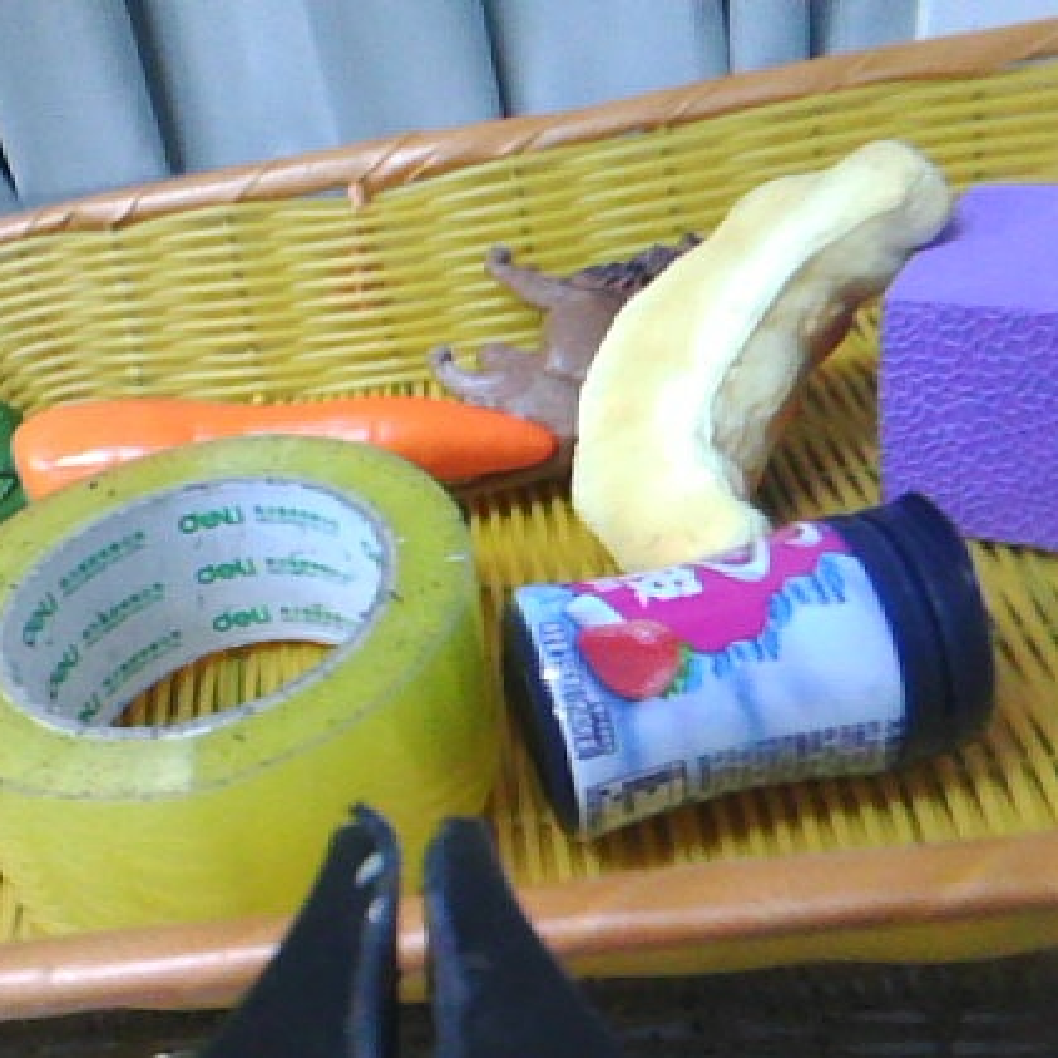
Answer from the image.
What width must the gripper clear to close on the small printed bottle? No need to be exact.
42 millimetres
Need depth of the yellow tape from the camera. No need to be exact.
284 millimetres
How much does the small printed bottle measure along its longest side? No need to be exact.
83 millimetres
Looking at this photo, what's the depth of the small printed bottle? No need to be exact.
216 millimetres
